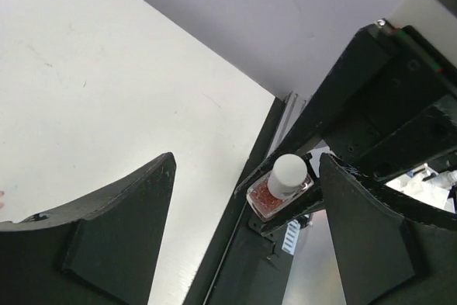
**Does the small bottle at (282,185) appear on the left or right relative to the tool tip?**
Right

